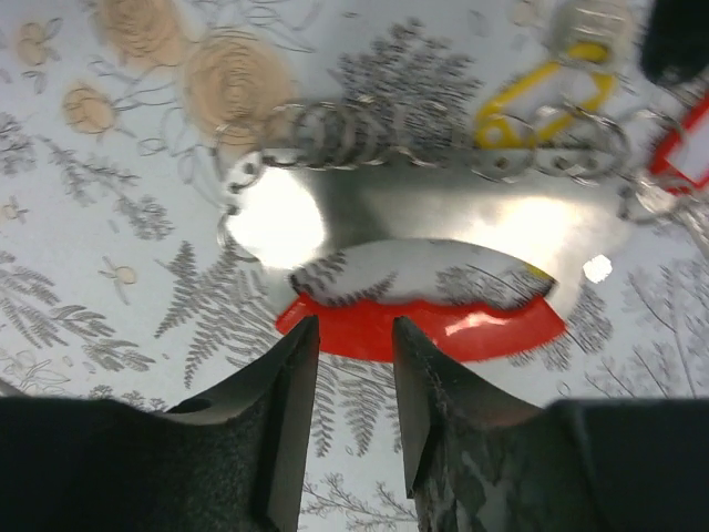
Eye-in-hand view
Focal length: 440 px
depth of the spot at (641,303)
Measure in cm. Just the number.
17.3
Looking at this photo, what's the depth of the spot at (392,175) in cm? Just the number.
16.1
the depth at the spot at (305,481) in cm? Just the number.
21.8
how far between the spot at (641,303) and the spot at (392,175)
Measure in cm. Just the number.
11.3
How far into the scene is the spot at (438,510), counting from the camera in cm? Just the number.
8.2
